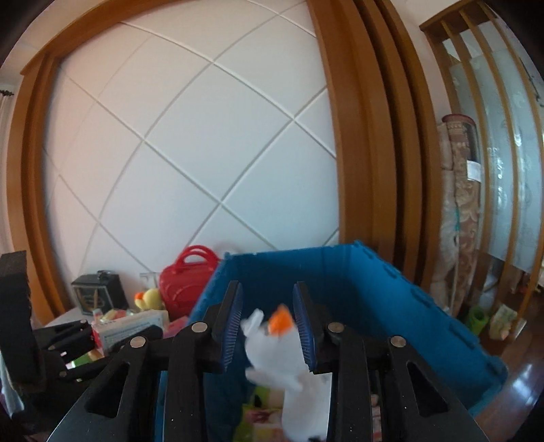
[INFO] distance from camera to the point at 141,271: 773 millimeters
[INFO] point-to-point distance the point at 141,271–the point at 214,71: 870 millimeters
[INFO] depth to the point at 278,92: 659 millimeters
